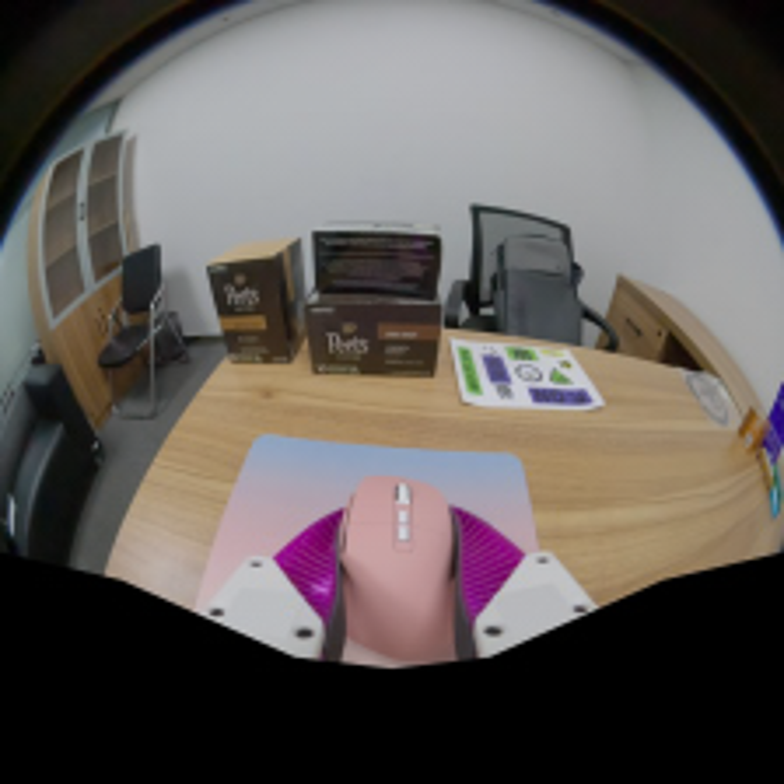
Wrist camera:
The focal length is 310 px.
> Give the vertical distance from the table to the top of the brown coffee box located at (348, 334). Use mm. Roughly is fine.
98
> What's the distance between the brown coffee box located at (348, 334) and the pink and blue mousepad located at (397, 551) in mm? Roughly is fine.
262
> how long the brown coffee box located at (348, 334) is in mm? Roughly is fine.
141
